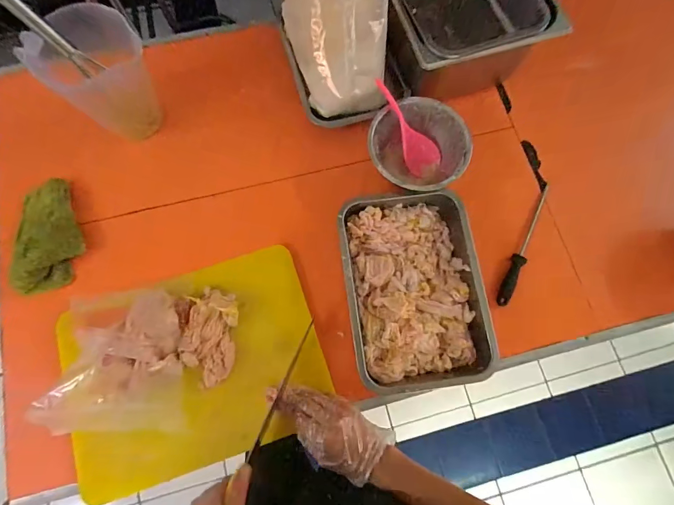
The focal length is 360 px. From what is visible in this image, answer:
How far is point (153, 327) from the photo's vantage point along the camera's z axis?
56.9 cm

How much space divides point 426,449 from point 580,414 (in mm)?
557

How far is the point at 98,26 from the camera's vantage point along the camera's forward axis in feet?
2.02

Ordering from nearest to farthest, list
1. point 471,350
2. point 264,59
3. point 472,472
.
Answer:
point 471,350 → point 264,59 → point 472,472

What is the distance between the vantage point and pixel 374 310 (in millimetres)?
580

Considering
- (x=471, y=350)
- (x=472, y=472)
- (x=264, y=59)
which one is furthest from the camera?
(x=472, y=472)

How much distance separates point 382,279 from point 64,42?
2.034ft

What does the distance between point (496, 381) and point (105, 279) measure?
129.2 cm

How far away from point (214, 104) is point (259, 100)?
0.10m

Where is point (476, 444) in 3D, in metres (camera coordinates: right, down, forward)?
(0.497, 0.688, 1.299)

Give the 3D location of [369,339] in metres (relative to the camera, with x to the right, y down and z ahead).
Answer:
(0.051, 0.135, 0.564)

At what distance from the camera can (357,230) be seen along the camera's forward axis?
2.010ft

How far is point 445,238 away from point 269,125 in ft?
1.50

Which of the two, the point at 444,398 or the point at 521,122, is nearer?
the point at 521,122

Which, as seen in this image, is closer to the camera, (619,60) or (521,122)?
(619,60)

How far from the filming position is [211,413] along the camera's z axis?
22.10 inches

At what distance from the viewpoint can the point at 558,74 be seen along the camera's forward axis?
100.9 centimetres

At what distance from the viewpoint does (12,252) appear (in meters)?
0.61

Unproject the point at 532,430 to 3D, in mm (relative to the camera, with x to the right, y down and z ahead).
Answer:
(691, 631, 1286)

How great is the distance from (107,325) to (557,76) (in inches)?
48.27

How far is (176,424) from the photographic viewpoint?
55.0 centimetres

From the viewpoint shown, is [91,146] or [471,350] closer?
[471,350]

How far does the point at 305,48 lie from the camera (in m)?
0.58
